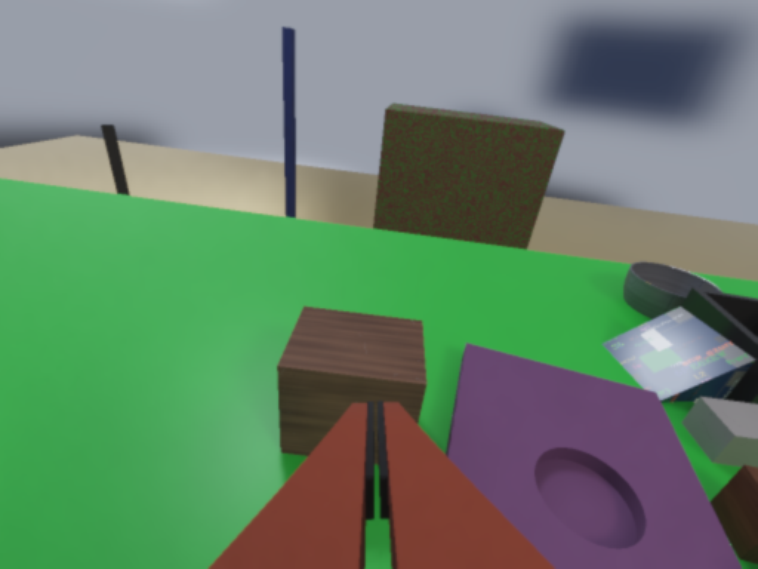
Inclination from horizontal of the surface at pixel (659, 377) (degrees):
38
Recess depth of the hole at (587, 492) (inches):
0.4
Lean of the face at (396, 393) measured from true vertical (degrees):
0
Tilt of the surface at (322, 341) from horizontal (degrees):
0
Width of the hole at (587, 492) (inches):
2.0
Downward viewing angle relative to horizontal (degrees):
29
